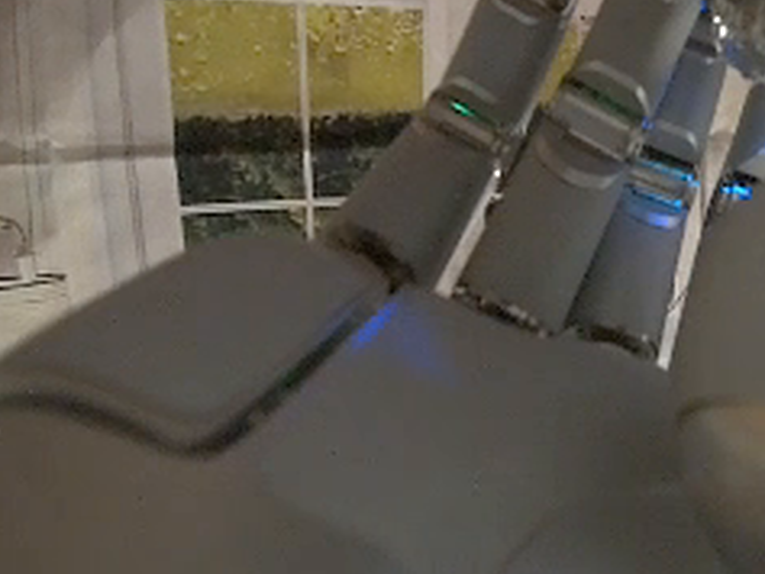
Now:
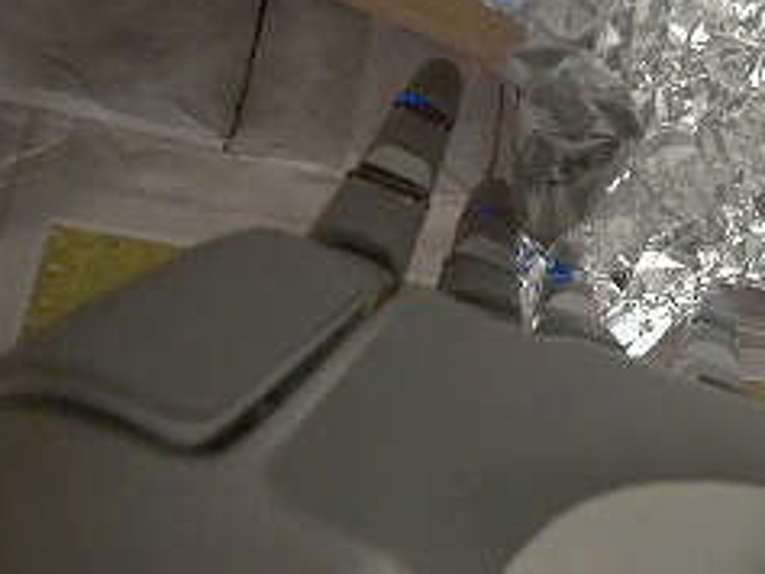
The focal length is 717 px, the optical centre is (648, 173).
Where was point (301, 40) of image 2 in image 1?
out of view
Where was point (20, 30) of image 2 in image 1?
out of view
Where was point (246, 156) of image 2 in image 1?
out of view
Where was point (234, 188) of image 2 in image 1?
out of view
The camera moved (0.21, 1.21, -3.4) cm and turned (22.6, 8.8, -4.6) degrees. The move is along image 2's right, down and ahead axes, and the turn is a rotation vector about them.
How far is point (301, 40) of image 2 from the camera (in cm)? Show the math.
Same point in image 1: out of view, so can't triangulate
Estimated depth ≈ 51.5 cm
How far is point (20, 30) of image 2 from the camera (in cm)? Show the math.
Same point in image 1: out of view, so can't triangulate
Estimated depth ≈ 43.4 cm
